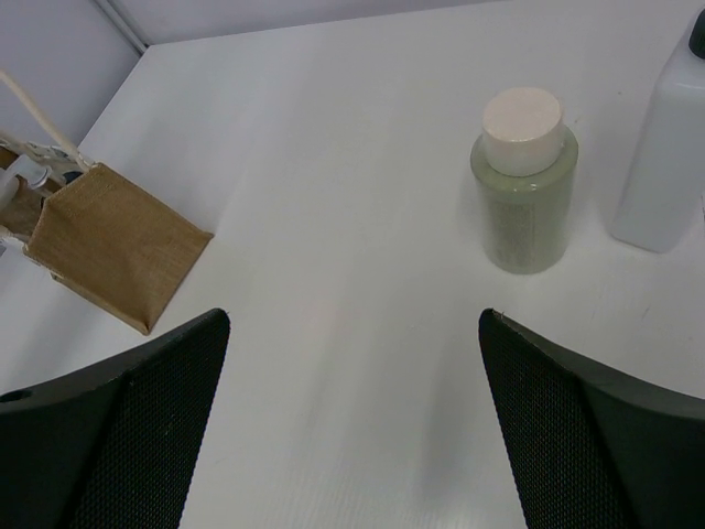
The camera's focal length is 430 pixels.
Tell me whether the bag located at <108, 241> is left or right of the end effector.
Left
Tell me whether the white bottle located at <664, 186> is left or right of the end effector.
Right
Tell me whether the translucent bottle located at <524, 153> is left or right of the end effector.
Right
How much further along its pointing direction must the tool tip go to reach the level of the white bottle located at <664, 186>? Roughly is fine.
0.13 meters
Would moving the gripper 0.1 meters in its pointing direction leave it still before the bag? (yes/no)
Yes
If the end effector travels 0.08 meters straight along where it's pointed, does it stop short of the translucent bottle located at <524, 153>? (yes/no)
Yes
